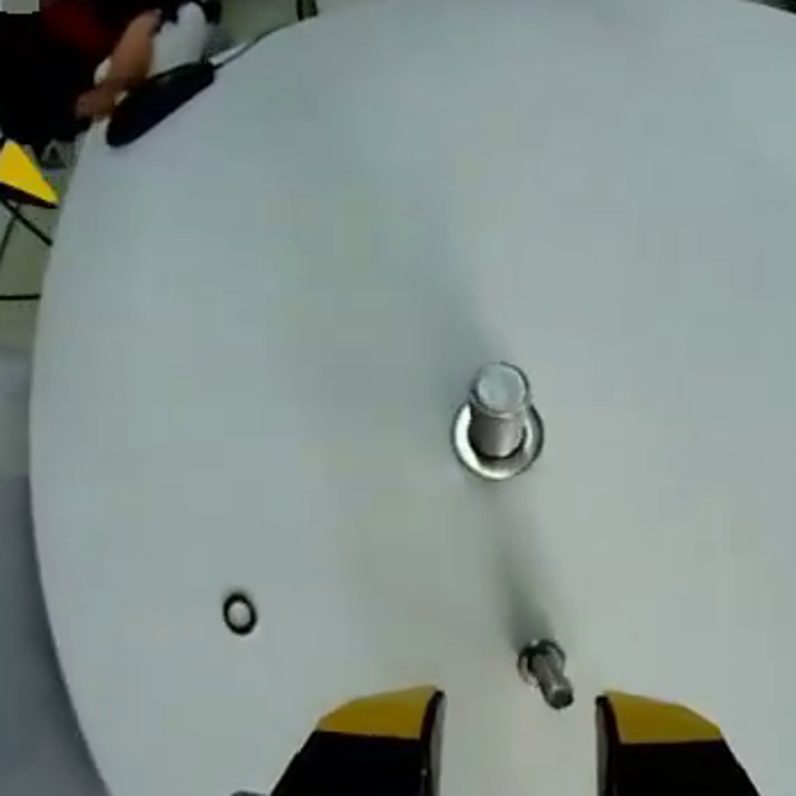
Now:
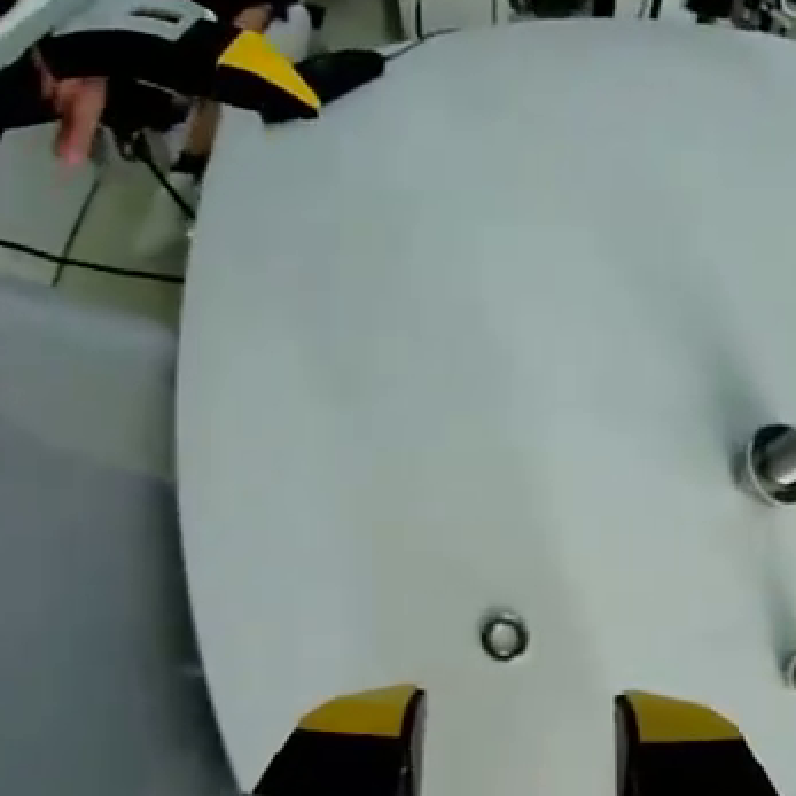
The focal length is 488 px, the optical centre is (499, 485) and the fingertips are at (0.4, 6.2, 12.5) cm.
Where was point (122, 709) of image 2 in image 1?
[9, 691]
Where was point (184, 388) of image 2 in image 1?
[36, 411]
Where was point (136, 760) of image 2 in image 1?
[21, 733]
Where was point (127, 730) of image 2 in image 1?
[13, 708]
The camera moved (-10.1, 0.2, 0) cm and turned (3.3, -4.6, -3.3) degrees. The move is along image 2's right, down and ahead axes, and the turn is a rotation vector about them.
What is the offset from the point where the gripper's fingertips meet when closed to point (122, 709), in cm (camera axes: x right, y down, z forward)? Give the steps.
Match in image 1: (9, 691)
Lens distortion: too large to triangulate
Depth ~ 17.2 cm
Right of the camera ~ -19.2 cm
Down from the camera ~ 11.4 cm
Offset = (right, down, depth) - fingertips = (-19.2, 11.4, 17.2) - (0.4, 6.2, 12.5) = (-19.6, 5.2, 4.7) cm
Between the fingers? no
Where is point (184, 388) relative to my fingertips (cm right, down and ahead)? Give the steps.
Match in image 1: (36, 411)
Lens distortion: too large to triangulate
Depth ~ 22.7 cm
Right of the camera ~ -17.6 cm
Down from the camera ~ -5.4 cm
Offset = (right, down, depth) - fingertips = (-17.6, -5.4, 22.7) - (0.4, 6.2, 12.5) = (-18.0, -11.6, 10.2) cm
Between the fingers? no
